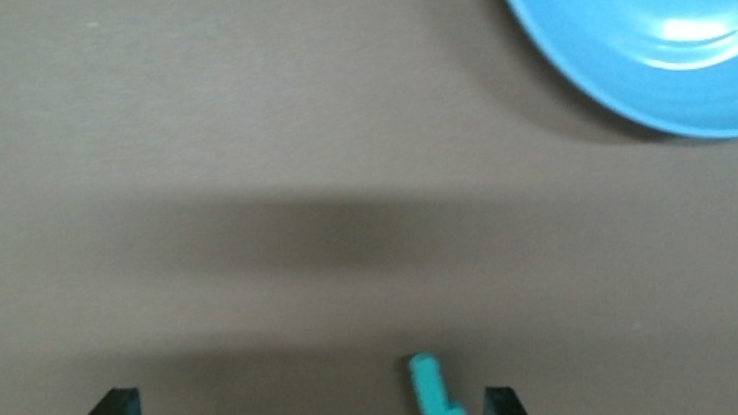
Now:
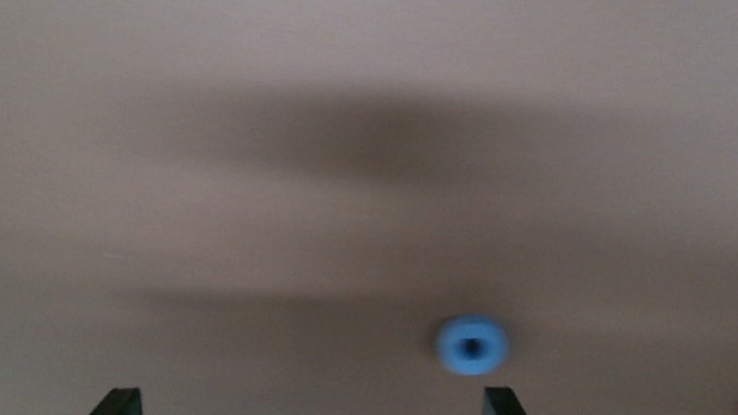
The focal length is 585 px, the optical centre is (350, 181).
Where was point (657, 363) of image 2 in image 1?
out of view
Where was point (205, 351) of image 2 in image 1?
out of view
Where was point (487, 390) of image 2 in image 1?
on the gripper
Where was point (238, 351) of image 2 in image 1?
out of view
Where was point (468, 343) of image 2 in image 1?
out of view
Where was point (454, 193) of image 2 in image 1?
out of view
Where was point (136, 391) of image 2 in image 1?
on the gripper
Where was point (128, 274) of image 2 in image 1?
out of view
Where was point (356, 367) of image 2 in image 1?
out of view
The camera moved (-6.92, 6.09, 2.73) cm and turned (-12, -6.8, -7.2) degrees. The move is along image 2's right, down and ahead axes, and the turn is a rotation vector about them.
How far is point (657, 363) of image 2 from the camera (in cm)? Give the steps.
In image 1: out of view, so can't triangulate
Depth by eye ~ 25.4 cm
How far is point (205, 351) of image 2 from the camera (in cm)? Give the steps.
In image 1: out of view, so can't triangulate
Depth by eye ~ 25.3 cm
